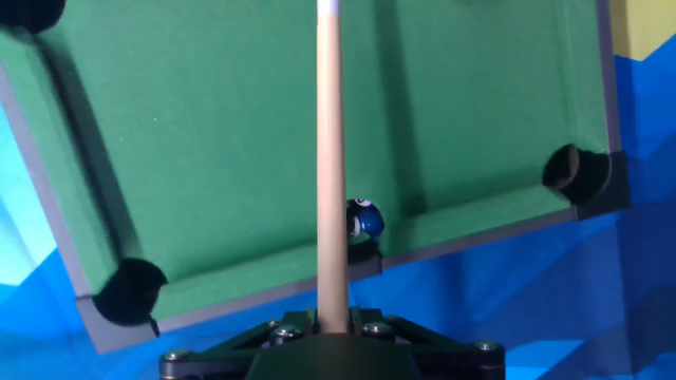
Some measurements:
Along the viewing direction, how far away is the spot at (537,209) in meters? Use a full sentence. Measured from the camera, the spot at (537,209) is 0.307 m away.
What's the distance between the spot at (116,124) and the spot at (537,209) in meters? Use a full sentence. A straight line from the spot at (116,124) to the spot at (537,209) would be 0.265 m long.
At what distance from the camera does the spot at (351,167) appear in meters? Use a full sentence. The distance from the camera to the spot at (351,167) is 0.306 m.
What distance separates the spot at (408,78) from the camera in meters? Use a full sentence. The depth at the spot at (408,78) is 0.297 m.
